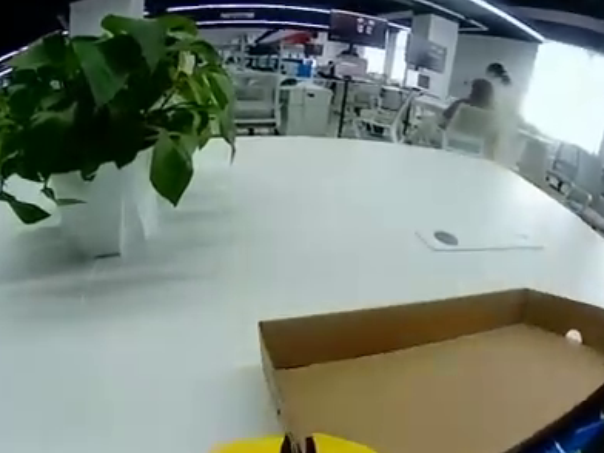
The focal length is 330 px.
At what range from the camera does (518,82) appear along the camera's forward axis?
3.922 m

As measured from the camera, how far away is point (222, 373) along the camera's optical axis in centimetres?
24.0

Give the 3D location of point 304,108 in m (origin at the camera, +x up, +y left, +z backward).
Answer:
(1.072, -0.021, -2.805)

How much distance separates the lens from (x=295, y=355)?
233mm

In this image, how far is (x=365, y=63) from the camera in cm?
303.8

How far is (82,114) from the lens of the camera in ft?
0.774

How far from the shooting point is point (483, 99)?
100.36 inches

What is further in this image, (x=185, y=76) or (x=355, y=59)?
(x=355, y=59)

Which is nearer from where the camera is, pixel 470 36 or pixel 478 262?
pixel 478 262

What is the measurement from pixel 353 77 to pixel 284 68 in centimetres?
277.2

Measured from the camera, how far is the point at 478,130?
258.0cm

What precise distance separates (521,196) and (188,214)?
0.848m

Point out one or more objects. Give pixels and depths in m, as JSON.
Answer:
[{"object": "flat socket strip", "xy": [470, 241], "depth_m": 0.480}, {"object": "white table", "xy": [23, 345], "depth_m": 0.227}, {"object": "potted green plant", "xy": [100, 114], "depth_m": 0.249}]

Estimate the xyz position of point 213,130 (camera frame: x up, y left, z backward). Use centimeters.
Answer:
(12.9, 11.4, -40.3)

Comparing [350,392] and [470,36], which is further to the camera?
[470,36]

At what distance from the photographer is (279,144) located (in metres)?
0.854

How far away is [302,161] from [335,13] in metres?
2.664

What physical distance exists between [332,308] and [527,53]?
5.745 metres
